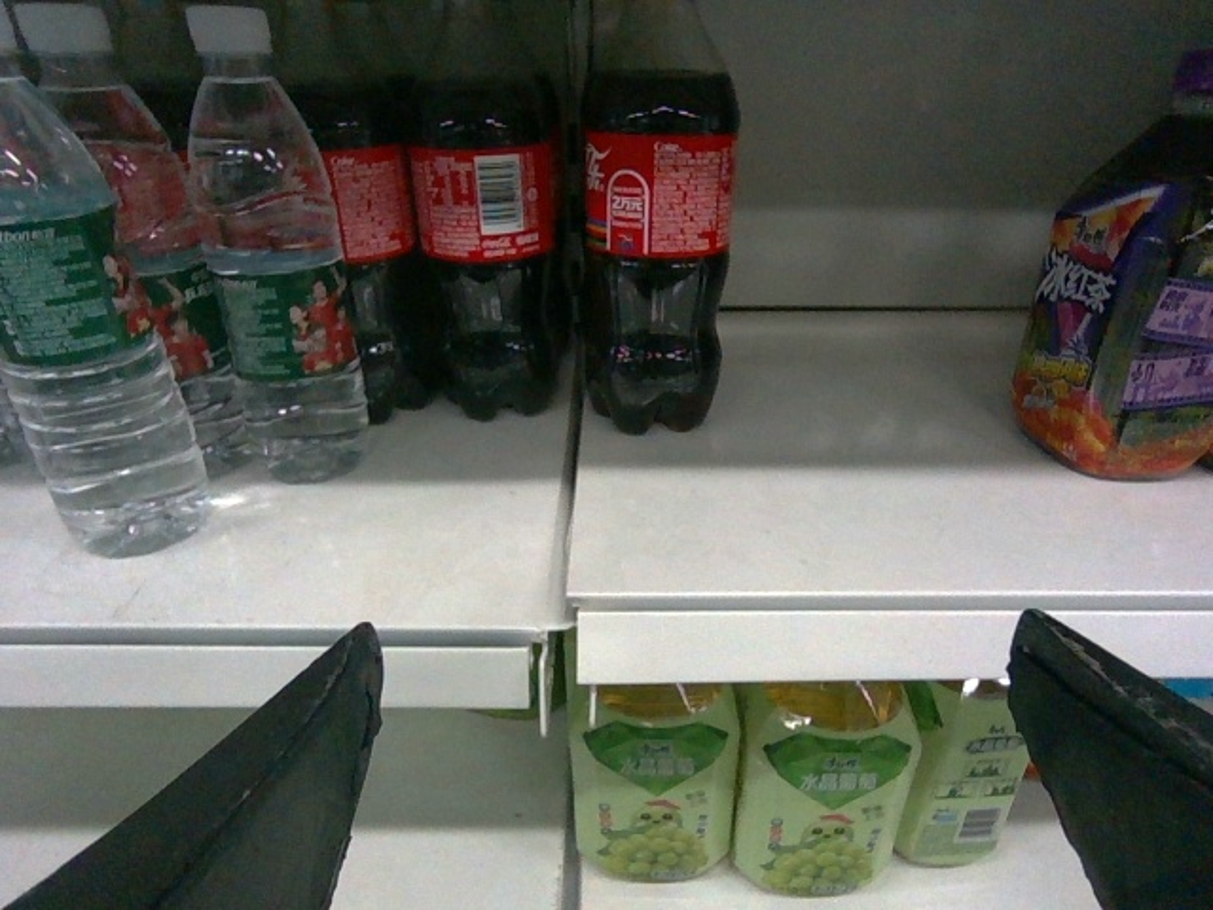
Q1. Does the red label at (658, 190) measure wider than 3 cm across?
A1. yes

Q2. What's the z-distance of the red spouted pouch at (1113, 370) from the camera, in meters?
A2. It's 0.376 m away.

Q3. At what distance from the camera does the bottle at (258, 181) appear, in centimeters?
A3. It's roughly 33.9 cm from the lens.

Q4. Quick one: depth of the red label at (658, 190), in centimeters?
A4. Roughly 37.5 cm from the viewpoint.

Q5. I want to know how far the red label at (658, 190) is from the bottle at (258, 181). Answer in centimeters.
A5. Around 18.6 cm.

